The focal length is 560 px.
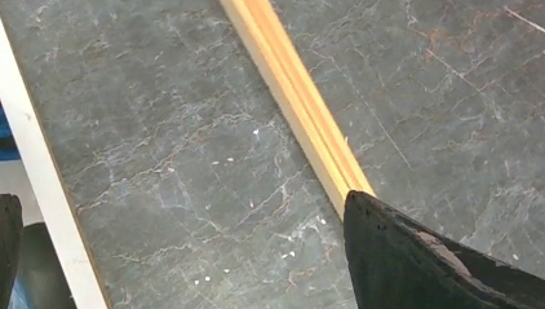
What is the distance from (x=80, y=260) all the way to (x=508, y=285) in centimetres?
27.2

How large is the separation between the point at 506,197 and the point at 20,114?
0.361 metres

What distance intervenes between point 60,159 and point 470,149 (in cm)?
30.3

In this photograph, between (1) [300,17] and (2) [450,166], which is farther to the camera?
(2) [450,166]

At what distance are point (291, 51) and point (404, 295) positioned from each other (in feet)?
0.902

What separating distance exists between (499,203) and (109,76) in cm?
30.8

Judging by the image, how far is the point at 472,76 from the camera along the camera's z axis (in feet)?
1.500

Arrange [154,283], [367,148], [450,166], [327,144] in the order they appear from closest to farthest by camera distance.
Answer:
[154,283] → [327,144] → [367,148] → [450,166]

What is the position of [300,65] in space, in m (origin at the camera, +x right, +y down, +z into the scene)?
(0.017, -0.059, 0.373)

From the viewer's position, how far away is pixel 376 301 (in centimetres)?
12.9

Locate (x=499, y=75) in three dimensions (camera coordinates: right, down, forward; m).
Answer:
(0.175, -0.063, 0.468)

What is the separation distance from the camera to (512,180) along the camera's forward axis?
0.463 m

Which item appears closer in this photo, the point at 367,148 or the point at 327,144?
the point at 327,144

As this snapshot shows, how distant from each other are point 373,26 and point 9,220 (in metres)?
0.342

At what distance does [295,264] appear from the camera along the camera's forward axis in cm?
37.9

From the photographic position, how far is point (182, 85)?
0.357 metres

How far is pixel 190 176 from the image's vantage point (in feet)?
1.163

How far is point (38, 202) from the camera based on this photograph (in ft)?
1.015

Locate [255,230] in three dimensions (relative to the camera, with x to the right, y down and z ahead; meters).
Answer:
(-0.013, 0.049, 0.369)

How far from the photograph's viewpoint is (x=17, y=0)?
1.044 ft

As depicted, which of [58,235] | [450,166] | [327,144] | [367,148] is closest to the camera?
[58,235]

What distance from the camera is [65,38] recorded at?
0.329 m
